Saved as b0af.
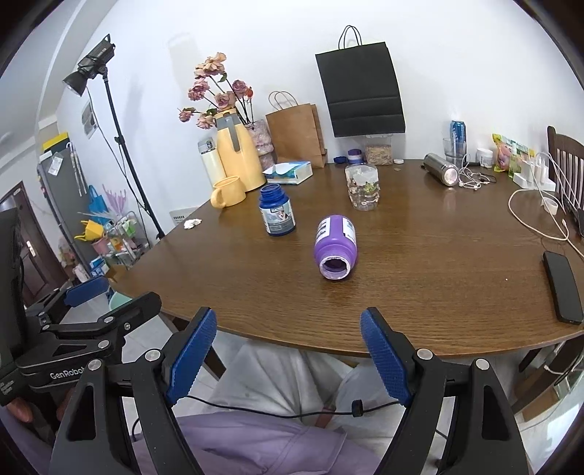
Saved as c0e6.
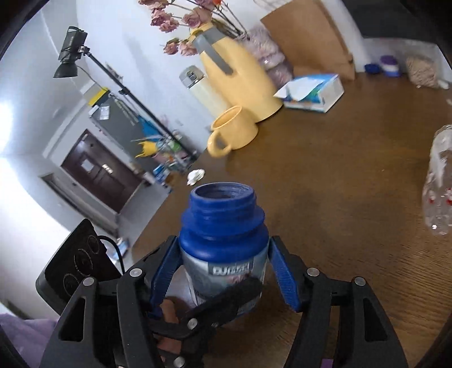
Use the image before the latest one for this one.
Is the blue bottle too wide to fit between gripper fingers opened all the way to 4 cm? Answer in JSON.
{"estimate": true}

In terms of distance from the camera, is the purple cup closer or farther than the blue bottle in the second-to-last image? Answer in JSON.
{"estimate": "closer"}

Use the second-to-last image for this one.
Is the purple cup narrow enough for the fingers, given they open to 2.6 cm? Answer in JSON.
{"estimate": false}

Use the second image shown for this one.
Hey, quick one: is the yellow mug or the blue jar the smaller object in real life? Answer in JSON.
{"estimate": "blue jar"}

